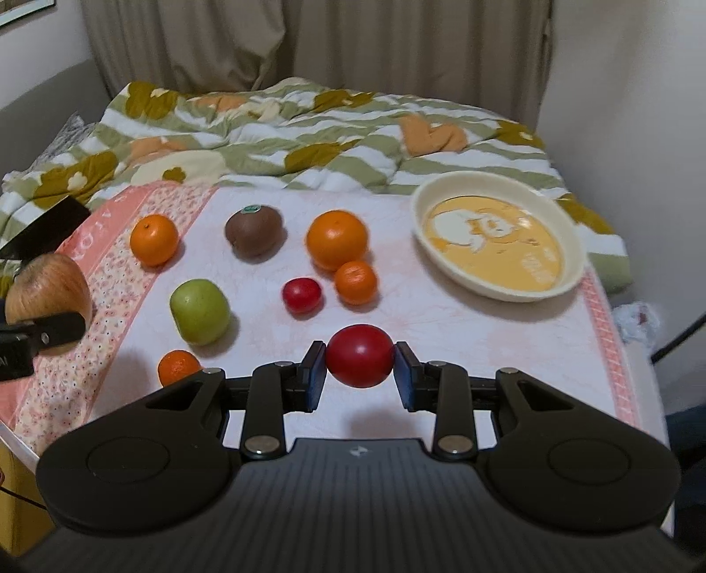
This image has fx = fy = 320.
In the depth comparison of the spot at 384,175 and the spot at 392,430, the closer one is the spot at 392,430.
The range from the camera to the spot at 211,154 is seven hundred eighty-two millimetres.
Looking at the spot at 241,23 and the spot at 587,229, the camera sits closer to the spot at 587,229.
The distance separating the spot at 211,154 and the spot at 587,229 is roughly eight hundred ninety-four millimetres.
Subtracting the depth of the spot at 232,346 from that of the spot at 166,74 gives nine hundred nine millimetres.
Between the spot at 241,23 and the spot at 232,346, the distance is one thousand three hundred forty-eight millimetres.
